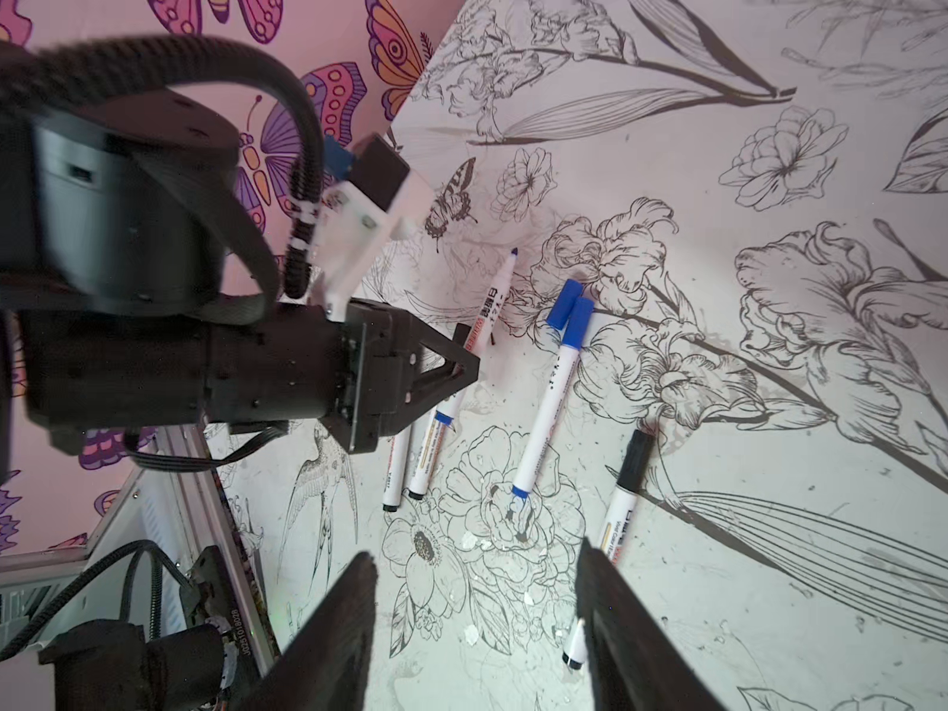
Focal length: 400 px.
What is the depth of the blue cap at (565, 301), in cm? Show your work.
True span ≈ 3.5 cm
Endpoints: (553, 327), (576, 281)
Span in the image = √((576 - 553)² + (327 - 281)²) = 51 px
Depth = focal length · true span / span in the image = 400 · 3.5 / 51 = 27.5 cm
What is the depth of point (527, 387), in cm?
30.1
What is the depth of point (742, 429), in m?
0.229
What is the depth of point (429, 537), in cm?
31.7
